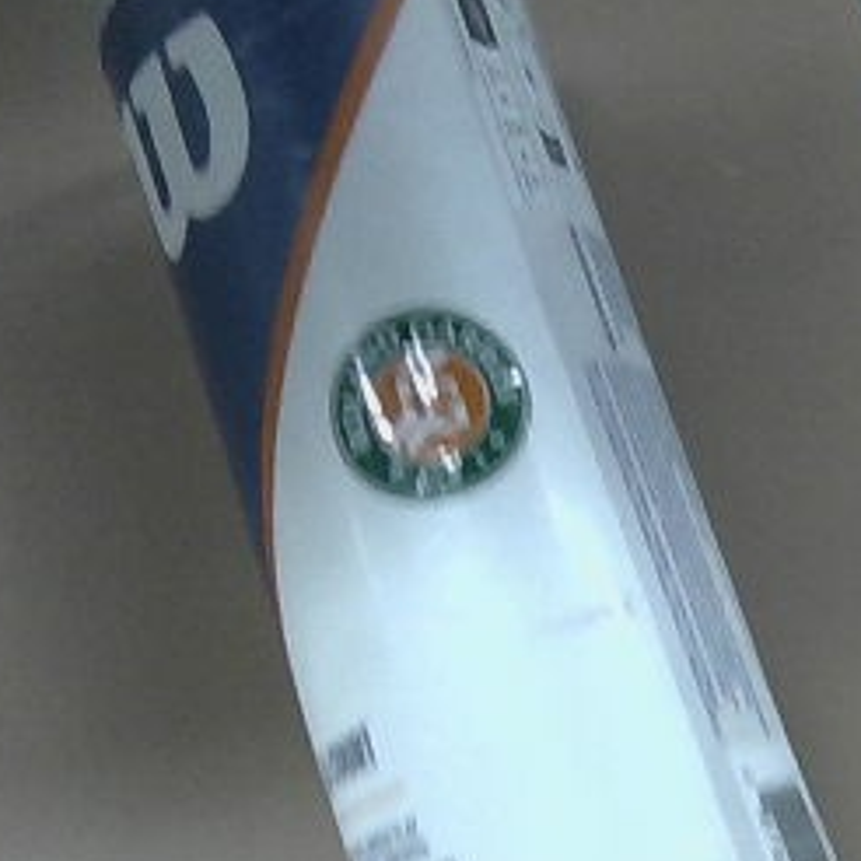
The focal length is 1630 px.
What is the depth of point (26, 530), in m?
0.31
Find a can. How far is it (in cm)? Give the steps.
Pixel: (460, 516)
Edges: (271, 567), (674, 426)
Apparent size = √((674 − 271)² + (567 − 426)²) = 427 px
Actual size ≈ 6.7 cm
Distance = focal length × actual size / apparent size = 1630 × 6.7 / 427 = 25.6 cm
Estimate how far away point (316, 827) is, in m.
0.30
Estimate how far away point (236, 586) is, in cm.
31.0
